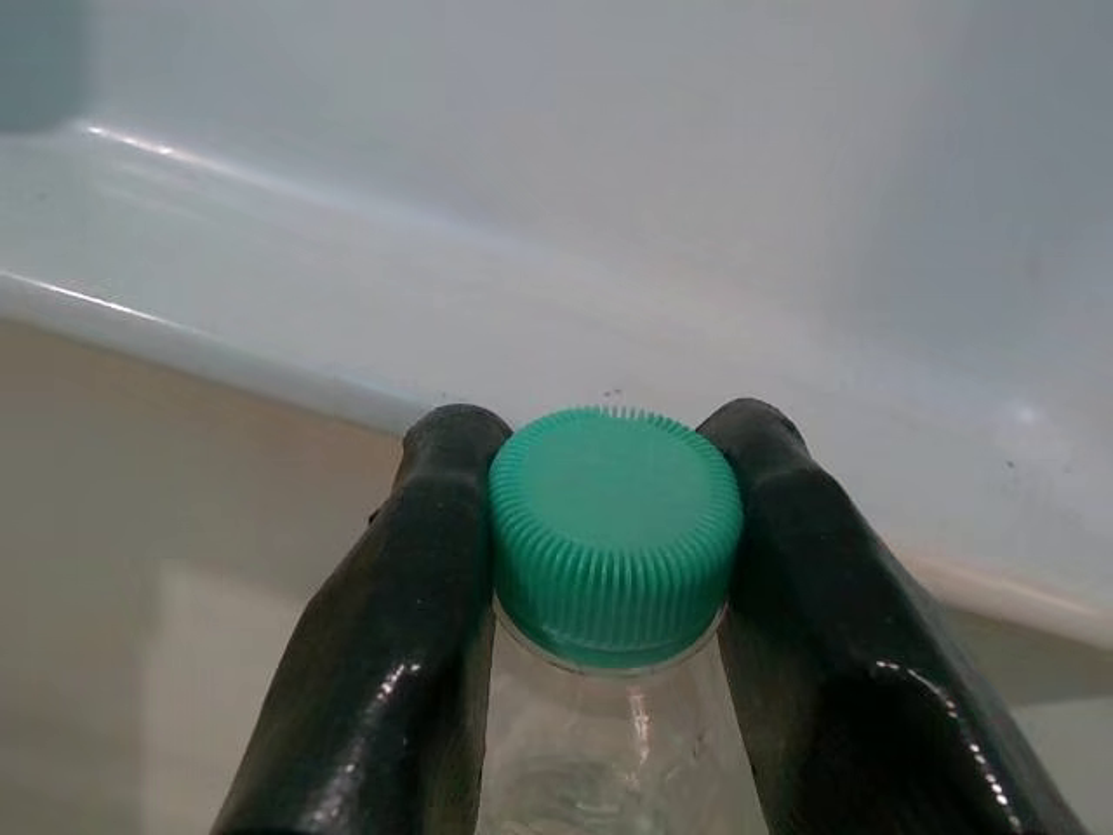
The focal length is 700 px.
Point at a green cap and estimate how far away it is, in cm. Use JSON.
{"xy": [616, 508], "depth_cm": 7.7}
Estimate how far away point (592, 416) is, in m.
0.089
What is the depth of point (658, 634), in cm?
7.6
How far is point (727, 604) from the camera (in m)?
0.083
